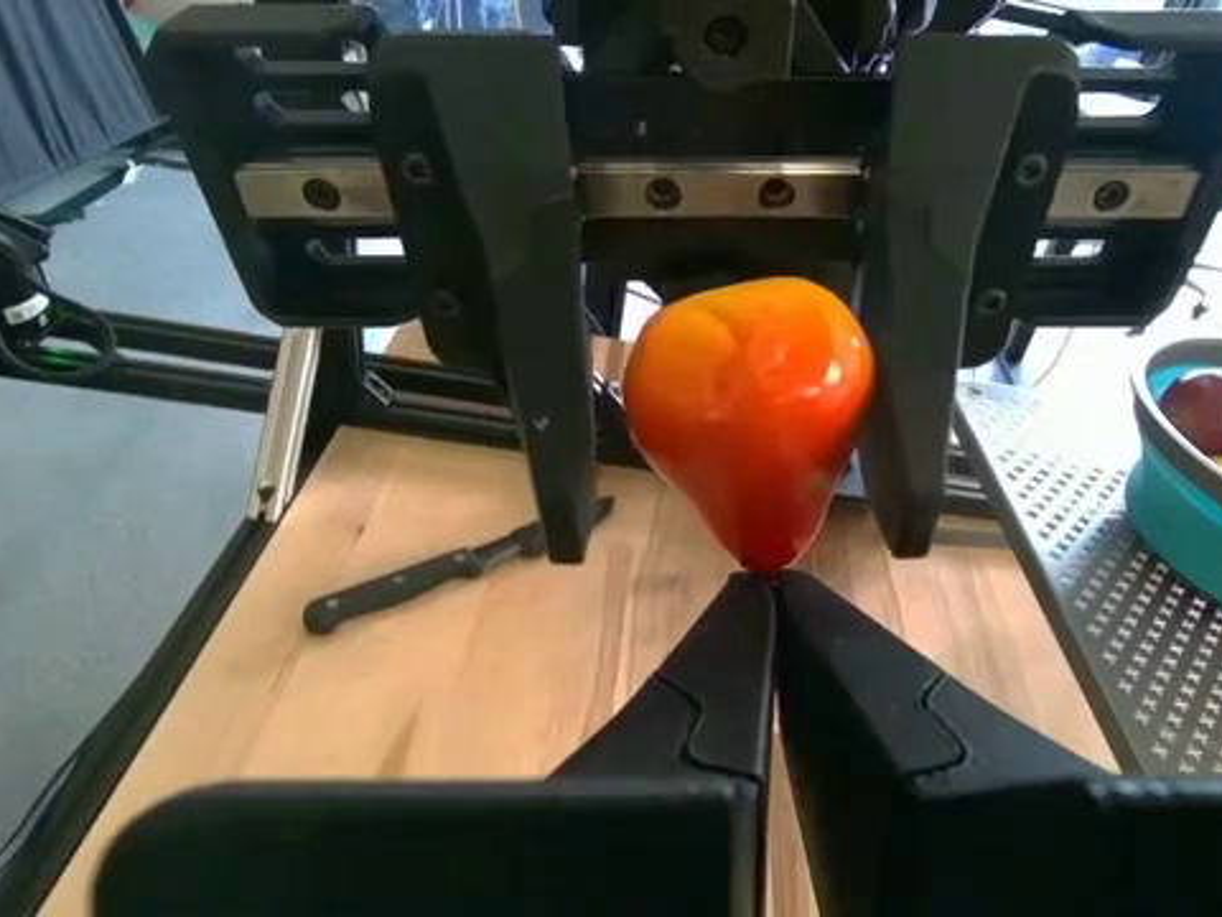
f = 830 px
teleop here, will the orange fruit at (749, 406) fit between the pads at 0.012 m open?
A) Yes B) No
B) No
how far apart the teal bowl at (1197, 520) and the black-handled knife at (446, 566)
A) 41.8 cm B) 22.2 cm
A) 41.8 cm
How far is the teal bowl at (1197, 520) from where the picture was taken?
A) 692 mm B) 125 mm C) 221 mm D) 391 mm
D) 391 mm
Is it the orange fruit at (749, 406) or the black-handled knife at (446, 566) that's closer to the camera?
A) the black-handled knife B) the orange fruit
B) the orange fruit
